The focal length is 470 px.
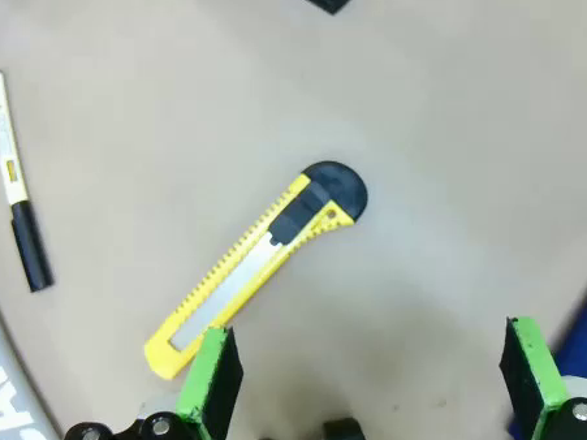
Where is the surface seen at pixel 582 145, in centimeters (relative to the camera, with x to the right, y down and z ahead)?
(17.7, -4.7, 25.3)

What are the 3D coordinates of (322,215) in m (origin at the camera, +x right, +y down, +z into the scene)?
(0.014, -0.002, 0.238)

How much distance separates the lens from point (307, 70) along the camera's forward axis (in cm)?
25.5

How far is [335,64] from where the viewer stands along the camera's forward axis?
0.255m

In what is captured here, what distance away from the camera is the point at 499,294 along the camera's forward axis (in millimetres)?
245

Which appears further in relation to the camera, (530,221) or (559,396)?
(530,221)

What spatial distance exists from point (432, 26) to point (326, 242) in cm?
14.3

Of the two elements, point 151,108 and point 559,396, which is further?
point 151,108

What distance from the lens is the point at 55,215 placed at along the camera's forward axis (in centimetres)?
24.7

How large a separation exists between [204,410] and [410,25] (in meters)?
0.238

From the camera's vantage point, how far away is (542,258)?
0.247 meters

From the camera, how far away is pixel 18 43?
0.255 meters

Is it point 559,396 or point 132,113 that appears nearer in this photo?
point 559,396

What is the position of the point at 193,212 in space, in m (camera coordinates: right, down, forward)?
(-0.053, -0.004, 0.248)

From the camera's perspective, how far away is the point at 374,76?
0.837 feet

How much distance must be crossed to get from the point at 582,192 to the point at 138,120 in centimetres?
26.4

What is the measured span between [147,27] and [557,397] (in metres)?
0.269

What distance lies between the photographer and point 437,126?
253 millimetres

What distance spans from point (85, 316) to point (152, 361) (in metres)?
0.046

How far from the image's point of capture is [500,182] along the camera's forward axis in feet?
0.822

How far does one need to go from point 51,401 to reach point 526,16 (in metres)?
0.375
